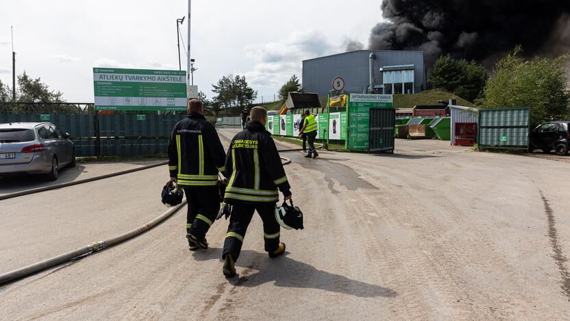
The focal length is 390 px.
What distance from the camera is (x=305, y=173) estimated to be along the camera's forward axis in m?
11.1

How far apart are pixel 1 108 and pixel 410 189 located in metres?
16.8

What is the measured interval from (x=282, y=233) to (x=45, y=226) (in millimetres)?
3736

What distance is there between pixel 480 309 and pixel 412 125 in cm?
3216

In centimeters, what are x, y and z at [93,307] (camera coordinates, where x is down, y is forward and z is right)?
(126, 338, -164)

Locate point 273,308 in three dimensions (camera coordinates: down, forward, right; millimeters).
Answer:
(1241, 3295, -95)

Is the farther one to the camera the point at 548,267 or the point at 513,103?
the point at 513,103

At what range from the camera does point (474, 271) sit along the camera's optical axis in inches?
161

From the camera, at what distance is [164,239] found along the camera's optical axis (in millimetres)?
5344

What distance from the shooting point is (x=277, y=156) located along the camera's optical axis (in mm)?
4137

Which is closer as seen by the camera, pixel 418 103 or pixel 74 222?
pixel 74 222

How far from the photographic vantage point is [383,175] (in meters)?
10.8

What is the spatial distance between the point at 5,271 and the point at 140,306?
1.94 metres

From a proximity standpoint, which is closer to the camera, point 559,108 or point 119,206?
point 119,206

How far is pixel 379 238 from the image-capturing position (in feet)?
17.1

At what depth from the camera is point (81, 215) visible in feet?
22.5

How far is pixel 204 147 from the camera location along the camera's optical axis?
4680 millimetres

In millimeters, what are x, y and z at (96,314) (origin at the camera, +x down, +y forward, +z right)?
(1269, 3248, -1551)

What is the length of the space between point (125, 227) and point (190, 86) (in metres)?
15.9

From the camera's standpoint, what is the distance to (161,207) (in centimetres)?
732

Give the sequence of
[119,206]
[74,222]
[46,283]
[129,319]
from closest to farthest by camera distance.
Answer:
[129,319], [46,283], [74,222], [119,206]

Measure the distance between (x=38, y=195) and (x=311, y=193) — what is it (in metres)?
5.96

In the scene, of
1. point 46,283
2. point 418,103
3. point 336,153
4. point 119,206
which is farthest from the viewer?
point 418,103
